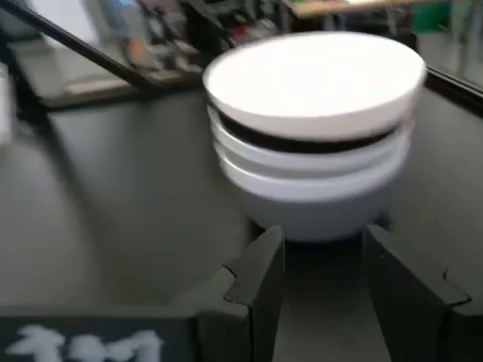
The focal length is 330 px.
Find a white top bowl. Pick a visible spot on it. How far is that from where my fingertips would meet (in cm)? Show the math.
Where the fingertips would meet: at (322, 239), depth ≈ 10.9 cm
White top bowl: at (322, 85), depth ≈ 21.7 cm
Forward = object depth - fingertip depth = 21.7 - 10.9 = 10.8 cm
Right of the fingertips ≈ 1.0 cm
Down from the fingertips ≈ -8.3 cm
Straight-line distance = sqrt(forward^2 + right^2 + down^2) = sqrt(10.8^2 + 1.0^2 + (-8.3)^2) = 13.7 cm
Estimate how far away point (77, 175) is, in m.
0.427
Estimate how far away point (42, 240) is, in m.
0.322
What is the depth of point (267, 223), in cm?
25.8
